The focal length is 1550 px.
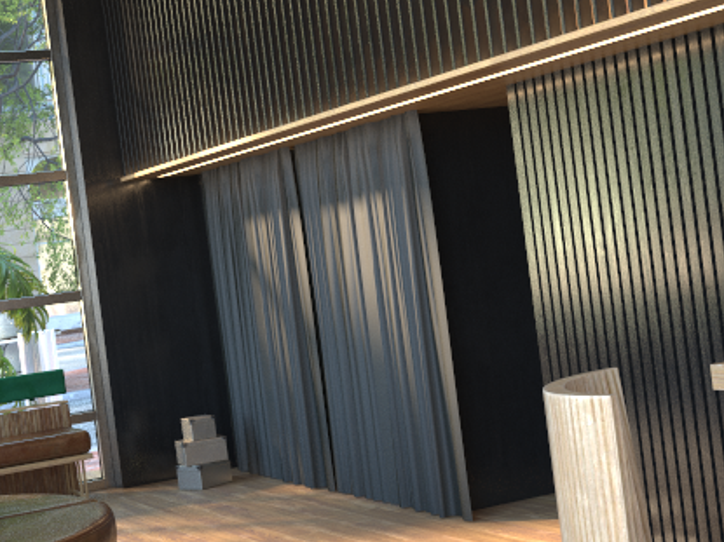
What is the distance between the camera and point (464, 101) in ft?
24.5

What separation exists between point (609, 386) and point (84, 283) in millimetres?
7809

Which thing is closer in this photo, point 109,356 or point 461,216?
point 461,216

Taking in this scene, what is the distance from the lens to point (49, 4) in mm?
10327

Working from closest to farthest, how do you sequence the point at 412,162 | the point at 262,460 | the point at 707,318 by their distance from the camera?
the point at 707,318
the point at 412,162
the point at 262,460

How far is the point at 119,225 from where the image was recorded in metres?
10.3

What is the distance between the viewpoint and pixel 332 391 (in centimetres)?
883

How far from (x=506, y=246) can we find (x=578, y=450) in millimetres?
5455

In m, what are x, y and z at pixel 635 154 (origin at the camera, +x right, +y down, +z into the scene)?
(1.07, -0.46, 6.07)

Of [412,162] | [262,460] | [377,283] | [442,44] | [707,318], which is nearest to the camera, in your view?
[707,318]

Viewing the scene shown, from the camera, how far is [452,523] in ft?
24.8

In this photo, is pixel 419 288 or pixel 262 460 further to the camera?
pixel 262 460

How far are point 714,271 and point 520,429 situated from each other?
2.44m

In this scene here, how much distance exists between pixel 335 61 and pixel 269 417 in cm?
318

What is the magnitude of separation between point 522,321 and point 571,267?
1473 mm

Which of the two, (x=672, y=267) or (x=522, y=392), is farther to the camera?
(x=522, y=392)

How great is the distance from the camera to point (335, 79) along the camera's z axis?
7224 millimetres

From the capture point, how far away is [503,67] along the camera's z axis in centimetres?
606

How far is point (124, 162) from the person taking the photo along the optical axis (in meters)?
10.3

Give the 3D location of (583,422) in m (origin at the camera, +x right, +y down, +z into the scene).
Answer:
(0.36, 0.25, 2.54)

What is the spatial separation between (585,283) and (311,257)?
269 cm

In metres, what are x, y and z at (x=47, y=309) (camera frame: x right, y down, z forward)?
(-2.10, 0.26, 10.30)

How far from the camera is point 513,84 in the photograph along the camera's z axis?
22.3 feet
